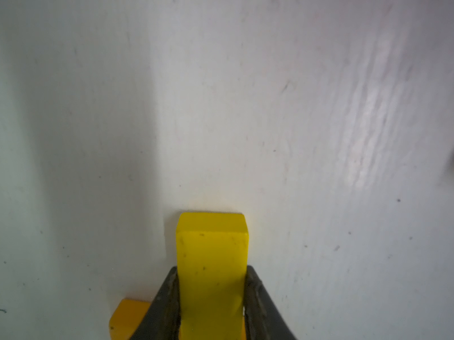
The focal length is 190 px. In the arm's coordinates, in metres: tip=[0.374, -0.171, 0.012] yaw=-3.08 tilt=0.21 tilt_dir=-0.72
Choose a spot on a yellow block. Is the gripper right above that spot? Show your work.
Yellow block: pixel (210, 250)
Going straight down, the gripper lands at: (213, 275)
Offset right in the picture ≈ 0.000 m
Offset up in the picture ≈ 0.022 m
Picture right, in the arm's axes = (cos(yaw), sin(yaw)) = (cos(-3.08), sin(-3.08)) = (-0.998, -0.062)
Picture up, in the arm's axes = (-sin(yaw), cos(yaw)) = (0.062, -0.998)
Move = offset right * picture right + offset up * picture up = 0.000 * (-0.998, -0.062) + 0.022 * (0.062, -0.998) = (0.001, -0.022) m
Goal = tip + move = (0.374, -0.171) + (0.001, -0.022) = (0.375, -0.193) m
Distance to move = sqrt(0.001^2 + (-0.022)^2) = 0.022 m
Lined up (within 0.02 m)? 0.022 >= 0.02, so no
